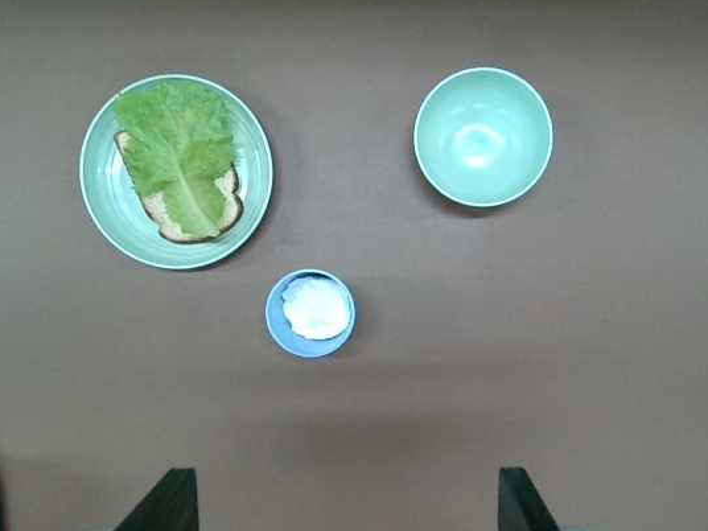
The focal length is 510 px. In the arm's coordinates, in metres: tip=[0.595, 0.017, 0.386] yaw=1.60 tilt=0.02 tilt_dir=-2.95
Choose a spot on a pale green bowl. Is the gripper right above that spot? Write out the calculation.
Pale green bowl: at (485, 128)
Going straight down, the gripper lands at: (374, 317)
Offset right in the picture ~ 0.121 m
Offset up in the picture ~ 0.198 m
Picture right, in the arm's axes = (cos(yaw), sin(yaw)) = (cos(1.60), sin(1.60)) = (-0.029, 1.000)
Picture up, in the arm's axes = (-sin(yaw), cos(yaw)) = (-1.000, -0.029)
Move = offset right * picture right + offset up * picture up = 0.121 * (-0.029, 1.000) + 0.198 * (-1.000, -0.029) = (-0.202, 0.115) m
Target = tip + move = (0.595, 0.017) + (-0.202, 0.115) = (0.393, 0.132) m
Distance to move = sqrt((-0.202)**2 + 0.115**2) = 0.232 m
Lined up (within 0.02 m)? 0.232 >= 0.02, so no
